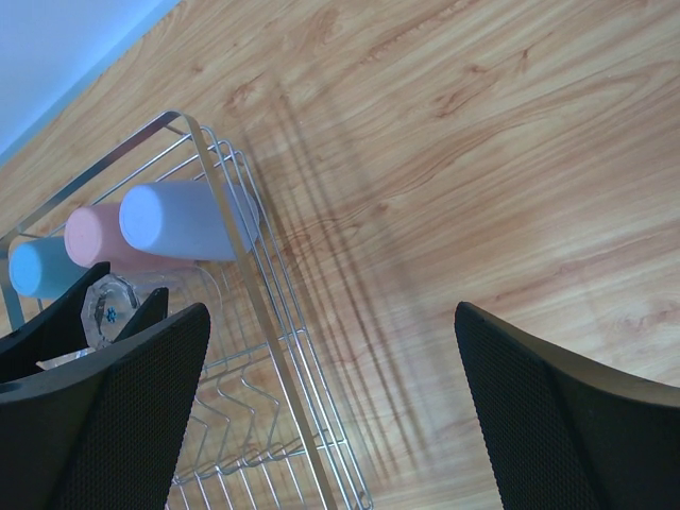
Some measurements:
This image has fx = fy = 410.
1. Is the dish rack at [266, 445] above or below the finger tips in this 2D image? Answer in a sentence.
The dish rack at [266, 445] appears below the finger tips in the 2D image.
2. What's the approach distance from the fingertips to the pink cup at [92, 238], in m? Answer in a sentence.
Along the gripper's pointing direction, the pink cup at [92, 238] lies ahead of the fingertips by 0.155 m.
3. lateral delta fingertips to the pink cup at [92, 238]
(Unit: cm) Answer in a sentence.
In the left-right direction, the pink cup at [92, 238] is displaced from the claw by 20.6 cm left.
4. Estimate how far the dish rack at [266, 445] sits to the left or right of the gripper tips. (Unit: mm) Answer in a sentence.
The lateral offset of the dish rack at [266, 445] from the gripper fingertips is 73 mm left.
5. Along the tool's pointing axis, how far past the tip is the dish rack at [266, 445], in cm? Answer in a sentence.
The forward offset of the dish rack at [266, 445] from the gripper's fingertips along the tool axis is 4.6 cm.
